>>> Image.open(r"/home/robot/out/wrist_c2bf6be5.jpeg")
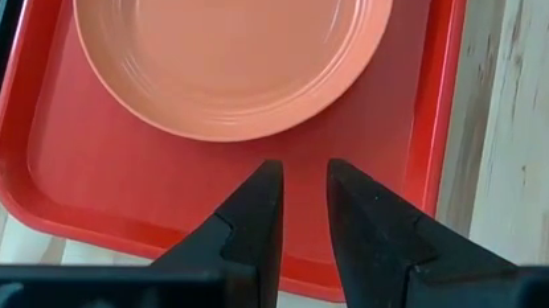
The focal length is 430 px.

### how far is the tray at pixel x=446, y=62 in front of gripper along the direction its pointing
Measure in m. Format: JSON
{"result_m": 0.209}

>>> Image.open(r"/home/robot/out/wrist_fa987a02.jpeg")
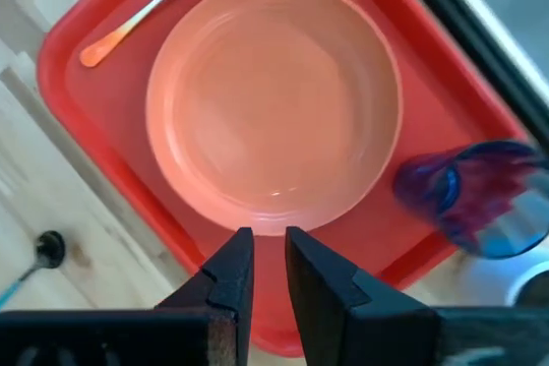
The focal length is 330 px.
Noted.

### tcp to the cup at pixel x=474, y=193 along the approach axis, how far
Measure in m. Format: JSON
{"result_m": 0.210}

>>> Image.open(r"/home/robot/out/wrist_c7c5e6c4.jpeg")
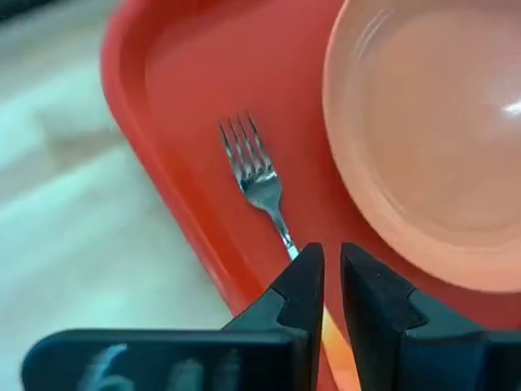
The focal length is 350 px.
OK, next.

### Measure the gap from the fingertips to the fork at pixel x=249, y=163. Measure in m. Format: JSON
{"result_m": 0.141}

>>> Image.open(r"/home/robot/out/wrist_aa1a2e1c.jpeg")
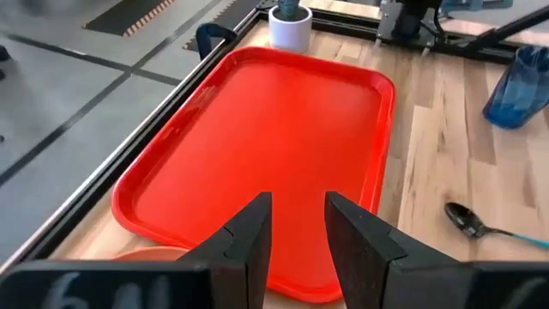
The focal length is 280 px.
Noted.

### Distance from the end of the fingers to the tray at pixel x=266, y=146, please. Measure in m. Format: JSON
{"result_m": 0.355}

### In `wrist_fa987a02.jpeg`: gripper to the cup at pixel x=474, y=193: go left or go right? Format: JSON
{"result": "right"}

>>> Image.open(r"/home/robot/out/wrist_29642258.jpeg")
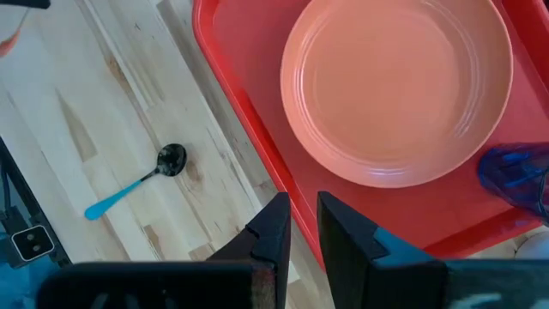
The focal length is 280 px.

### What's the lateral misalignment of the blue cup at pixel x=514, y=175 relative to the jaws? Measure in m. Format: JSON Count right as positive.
{"right_m": 0.223}

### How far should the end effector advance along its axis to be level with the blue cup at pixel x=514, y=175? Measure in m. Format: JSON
{"result_m": 0.155}

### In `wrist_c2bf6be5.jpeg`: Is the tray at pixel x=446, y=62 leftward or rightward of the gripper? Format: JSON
{"result": "right"}

